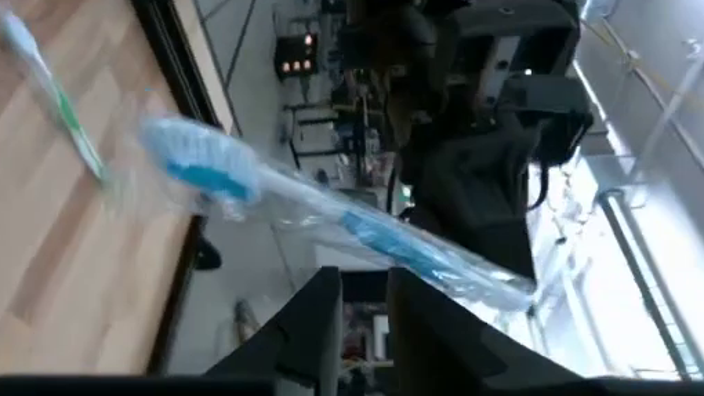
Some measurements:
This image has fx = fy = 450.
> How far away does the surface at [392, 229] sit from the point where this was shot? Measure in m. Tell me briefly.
Maybe 0.16 m.
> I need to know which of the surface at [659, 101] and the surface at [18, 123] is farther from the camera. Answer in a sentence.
It would be the surface at [659, 101].
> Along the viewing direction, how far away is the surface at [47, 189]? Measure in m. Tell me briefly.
Maybe 0.37 m.
